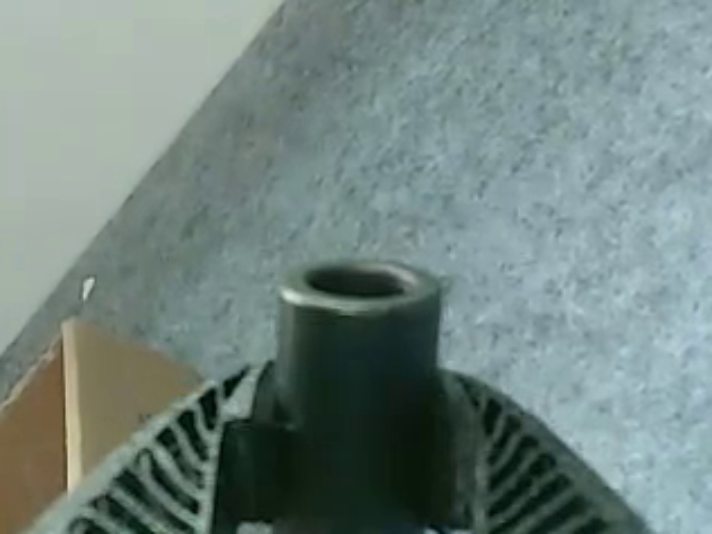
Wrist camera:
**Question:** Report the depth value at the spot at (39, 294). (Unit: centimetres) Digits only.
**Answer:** 50.1

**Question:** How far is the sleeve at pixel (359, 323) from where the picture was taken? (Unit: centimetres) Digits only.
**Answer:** 11.3

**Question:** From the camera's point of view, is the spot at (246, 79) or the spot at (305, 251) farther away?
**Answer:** spot at (246, 79)

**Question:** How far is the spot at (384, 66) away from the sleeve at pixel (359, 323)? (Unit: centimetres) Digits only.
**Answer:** 25.5

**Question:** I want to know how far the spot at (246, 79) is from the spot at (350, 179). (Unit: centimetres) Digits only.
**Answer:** 11.5

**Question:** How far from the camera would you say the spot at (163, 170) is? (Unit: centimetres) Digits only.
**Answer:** 46.3

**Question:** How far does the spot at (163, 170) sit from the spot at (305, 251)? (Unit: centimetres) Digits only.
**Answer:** 14.2

